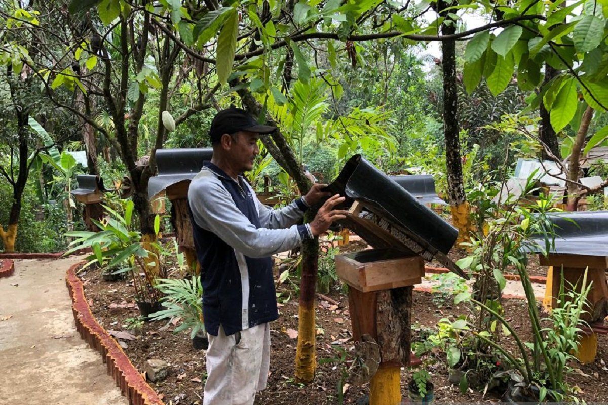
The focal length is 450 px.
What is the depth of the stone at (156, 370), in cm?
323.1
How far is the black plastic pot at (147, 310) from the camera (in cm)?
427.3
